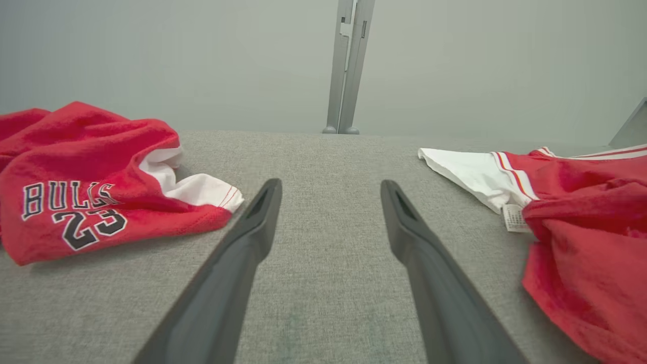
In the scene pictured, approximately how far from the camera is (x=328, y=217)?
0.721 ft

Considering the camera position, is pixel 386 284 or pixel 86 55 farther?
pixel 86 55

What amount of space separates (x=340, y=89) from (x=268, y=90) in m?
0.182

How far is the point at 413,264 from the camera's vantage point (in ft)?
0.244

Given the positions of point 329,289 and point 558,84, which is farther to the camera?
point 558,84

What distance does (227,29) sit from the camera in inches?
20.58

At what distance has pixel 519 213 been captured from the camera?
0.793ft

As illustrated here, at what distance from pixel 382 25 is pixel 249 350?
0.626 metres

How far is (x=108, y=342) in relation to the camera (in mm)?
131

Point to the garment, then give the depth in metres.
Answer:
[581,212], 0.169 metres

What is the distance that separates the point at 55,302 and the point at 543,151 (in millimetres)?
537

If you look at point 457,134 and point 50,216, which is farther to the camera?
point 457,134

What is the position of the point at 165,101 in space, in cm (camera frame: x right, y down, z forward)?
(-38.2, -17.7, 59.4)

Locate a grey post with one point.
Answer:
(353, 66)

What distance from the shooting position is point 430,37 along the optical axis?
572mm

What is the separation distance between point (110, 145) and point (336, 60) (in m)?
0.515

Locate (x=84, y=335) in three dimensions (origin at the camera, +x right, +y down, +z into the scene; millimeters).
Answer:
(-136, 93, 132)

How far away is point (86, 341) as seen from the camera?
0.130 metres

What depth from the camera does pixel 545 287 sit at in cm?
16.3
